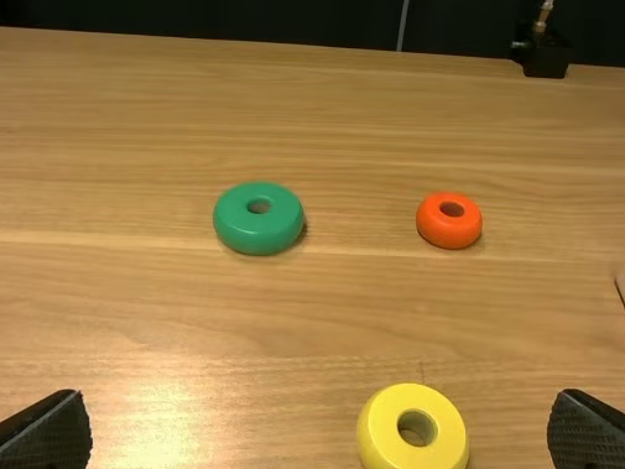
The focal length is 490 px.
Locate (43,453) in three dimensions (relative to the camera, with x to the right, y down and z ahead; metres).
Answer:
(-0.038, 0.031, 0.067)

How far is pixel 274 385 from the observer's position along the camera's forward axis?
0.236 m

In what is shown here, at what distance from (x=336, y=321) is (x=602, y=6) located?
55.3 cm

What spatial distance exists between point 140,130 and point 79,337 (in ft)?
0.704

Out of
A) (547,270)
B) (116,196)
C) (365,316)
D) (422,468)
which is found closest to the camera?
(422,468)

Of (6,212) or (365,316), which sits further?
(6,212)

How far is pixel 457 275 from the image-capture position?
0.303 m

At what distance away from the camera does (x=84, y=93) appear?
0.455m

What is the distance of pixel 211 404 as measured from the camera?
0.742 feet

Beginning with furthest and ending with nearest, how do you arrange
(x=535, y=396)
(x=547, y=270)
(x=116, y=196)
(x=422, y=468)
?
1. (x=116, y=196)
2. (x=547, y=270)
3. (x=535, y=396)
4. (x=422, y=468)

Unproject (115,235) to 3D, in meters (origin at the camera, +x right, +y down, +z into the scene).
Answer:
(-0.127, 0.001, 0.311)

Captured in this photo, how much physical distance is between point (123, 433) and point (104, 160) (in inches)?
9.11

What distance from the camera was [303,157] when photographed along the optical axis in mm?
394

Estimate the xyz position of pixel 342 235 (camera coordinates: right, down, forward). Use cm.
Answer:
(2.0, 0.1, 32.5)

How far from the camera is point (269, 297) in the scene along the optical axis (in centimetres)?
27.9

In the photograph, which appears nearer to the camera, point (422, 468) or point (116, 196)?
point (422, 468)

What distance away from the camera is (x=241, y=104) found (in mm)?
456

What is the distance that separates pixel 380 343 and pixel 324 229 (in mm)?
97

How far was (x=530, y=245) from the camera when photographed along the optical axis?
32.9 cm

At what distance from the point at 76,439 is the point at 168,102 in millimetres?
417

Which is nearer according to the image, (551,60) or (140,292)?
(140,292)

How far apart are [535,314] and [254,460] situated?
7.12 inches

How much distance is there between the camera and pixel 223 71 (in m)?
0.508
